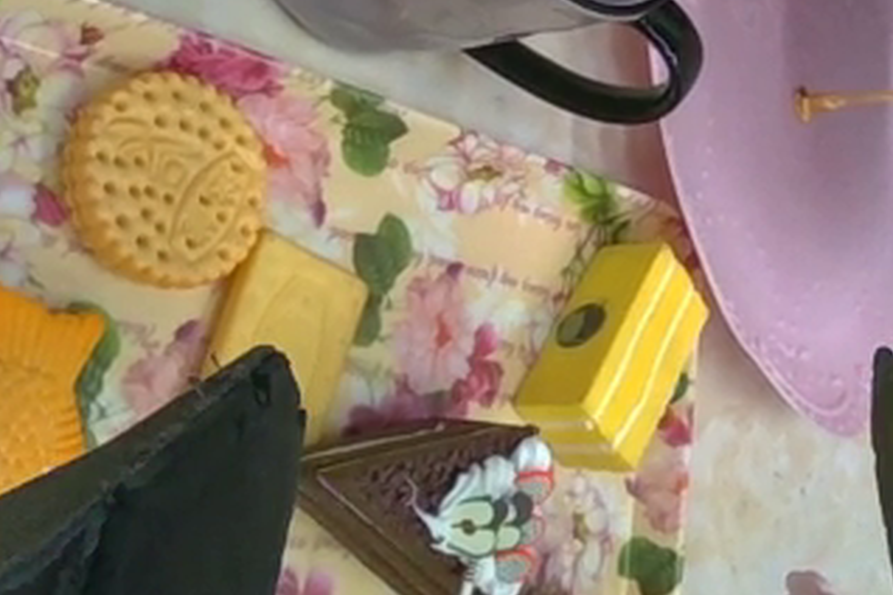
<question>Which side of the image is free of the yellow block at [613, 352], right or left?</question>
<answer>left</answer>
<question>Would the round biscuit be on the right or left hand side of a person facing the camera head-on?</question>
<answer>right</answer>
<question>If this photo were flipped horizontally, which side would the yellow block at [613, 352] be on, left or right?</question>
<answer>left</answer>
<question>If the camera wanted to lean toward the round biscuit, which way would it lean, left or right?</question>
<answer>left</answer>
